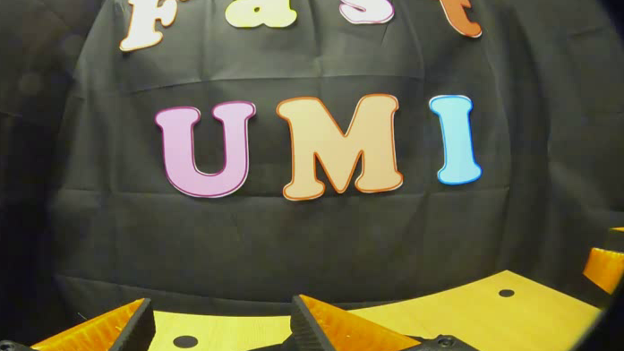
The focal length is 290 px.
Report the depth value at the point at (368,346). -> Roughly 3.7 in.
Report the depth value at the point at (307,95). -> Roughly 29.3 in.
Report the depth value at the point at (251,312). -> Roughly 28.8 in.
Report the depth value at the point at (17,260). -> Roughly 16.5 in.
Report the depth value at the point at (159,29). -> Roughly 29.5 in.
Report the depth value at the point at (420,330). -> Roughly 20.2 in.
